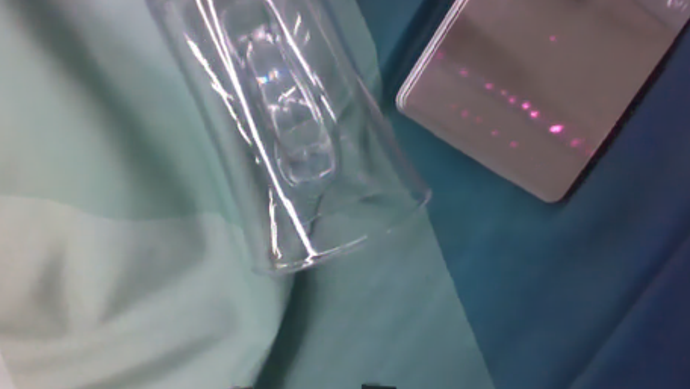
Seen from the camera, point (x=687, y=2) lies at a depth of 344 mm.
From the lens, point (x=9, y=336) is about 352 mm away.
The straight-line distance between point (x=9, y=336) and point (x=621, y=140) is 338 mm.
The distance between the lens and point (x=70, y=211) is 338 mm.
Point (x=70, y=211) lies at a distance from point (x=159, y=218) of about 44 mm.
